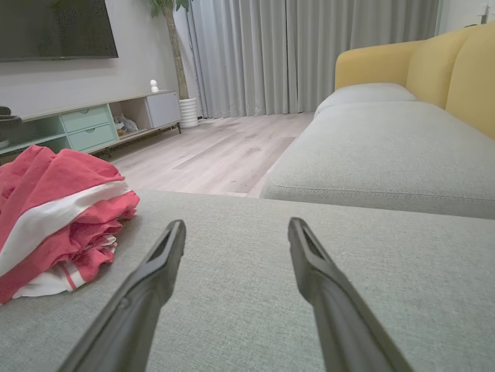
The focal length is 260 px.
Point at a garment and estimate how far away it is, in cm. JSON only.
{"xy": [47, 217], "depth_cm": 25.1}
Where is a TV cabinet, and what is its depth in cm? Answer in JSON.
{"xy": [88, 129], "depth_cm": 204.9}
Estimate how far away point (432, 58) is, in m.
1.396
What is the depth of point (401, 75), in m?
2.147
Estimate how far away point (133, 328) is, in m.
0.064
